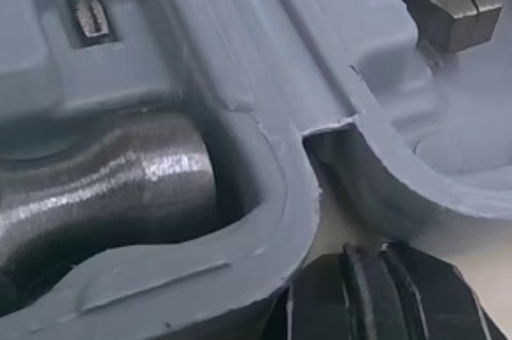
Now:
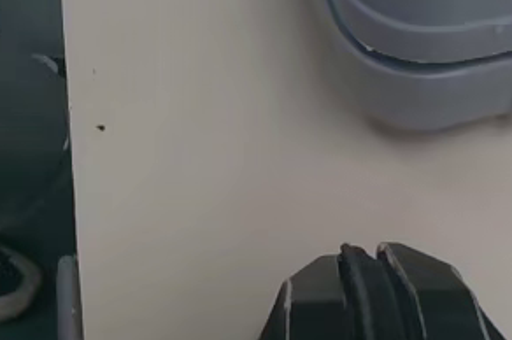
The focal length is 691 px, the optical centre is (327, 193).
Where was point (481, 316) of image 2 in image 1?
on the gripper
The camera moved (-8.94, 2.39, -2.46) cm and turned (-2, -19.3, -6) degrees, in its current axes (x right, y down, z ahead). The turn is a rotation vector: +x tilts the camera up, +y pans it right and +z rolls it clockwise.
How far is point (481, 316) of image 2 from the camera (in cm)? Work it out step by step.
Same point in image 1: it moves with the camera, so can't triangulate
Estimated depth ≈ 7.2 cm
